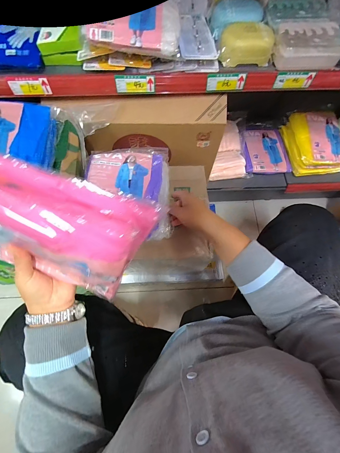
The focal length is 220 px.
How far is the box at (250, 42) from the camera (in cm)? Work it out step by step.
Edge pixels: (219, 44), (274, 44)
True size ~ 12.4 cm
Size in pixels = 274 - 219 = 55 px
Distance from the camera = focal length * true size / size in pixels = 220 * 12.4 / 55 = 49.6 cm
